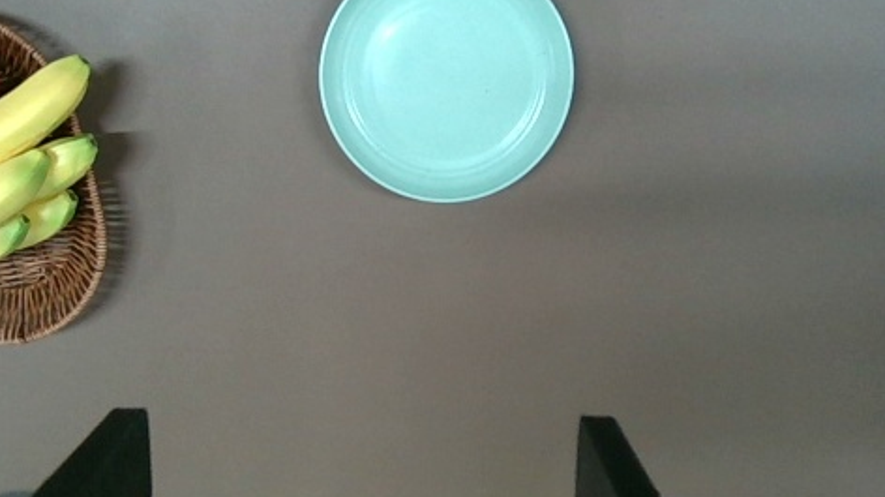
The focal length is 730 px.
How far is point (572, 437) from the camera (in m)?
0.669
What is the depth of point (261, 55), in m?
0.591
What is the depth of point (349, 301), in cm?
63.9
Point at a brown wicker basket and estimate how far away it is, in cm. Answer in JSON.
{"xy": [15, 301], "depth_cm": 62.6}
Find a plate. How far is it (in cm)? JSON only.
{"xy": [445, 72], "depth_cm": 58.9}
